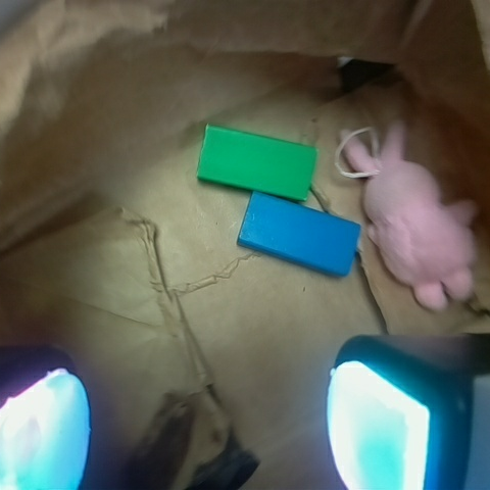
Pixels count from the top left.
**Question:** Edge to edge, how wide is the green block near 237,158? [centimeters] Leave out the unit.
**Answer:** 2.9

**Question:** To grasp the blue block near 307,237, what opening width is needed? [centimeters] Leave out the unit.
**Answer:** 3.0

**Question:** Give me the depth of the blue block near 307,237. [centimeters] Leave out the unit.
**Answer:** 17.8

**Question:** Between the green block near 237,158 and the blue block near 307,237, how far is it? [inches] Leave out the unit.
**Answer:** 2.2

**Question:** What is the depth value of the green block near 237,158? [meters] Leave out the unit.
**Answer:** 0.181

